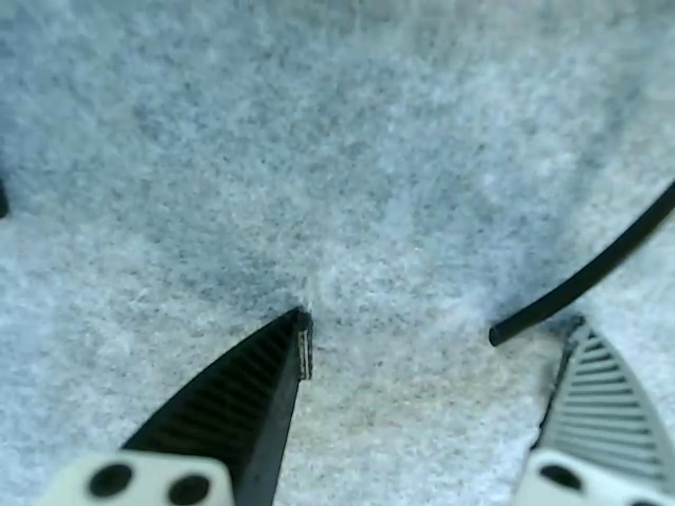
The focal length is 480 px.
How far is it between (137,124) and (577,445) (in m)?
0.10

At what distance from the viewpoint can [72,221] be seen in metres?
0.10

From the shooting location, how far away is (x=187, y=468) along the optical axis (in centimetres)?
7.4

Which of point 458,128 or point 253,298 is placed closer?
point 458,128

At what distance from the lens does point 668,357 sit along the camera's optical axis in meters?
0.12

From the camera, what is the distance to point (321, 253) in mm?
106

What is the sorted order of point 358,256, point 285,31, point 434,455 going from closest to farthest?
point 285,31 → point 358,256 → point 434,455

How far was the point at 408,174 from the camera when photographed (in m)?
0.10

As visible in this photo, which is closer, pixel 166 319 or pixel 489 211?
pixel 489 211

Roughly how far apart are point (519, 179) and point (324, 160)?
3.9cm

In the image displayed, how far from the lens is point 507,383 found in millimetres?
128

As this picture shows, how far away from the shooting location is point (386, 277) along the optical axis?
0.359 feet

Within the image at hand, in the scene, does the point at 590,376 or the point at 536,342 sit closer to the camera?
the point at 590,376

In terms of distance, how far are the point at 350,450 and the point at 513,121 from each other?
107mm

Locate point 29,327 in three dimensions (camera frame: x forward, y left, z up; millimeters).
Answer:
(123, 79, -19)

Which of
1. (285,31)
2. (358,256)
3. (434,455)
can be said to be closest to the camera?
(285,31)

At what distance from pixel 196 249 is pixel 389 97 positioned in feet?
0.18

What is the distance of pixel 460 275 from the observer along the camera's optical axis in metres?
0.11

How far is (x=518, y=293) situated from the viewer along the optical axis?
0.364 ft

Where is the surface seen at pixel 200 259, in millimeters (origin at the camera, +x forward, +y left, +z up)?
(109, 31, -1)

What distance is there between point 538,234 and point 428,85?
0.04 metres

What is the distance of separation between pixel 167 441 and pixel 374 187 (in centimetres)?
6.0

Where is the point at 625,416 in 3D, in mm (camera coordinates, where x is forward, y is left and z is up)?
(86, -52, -29)
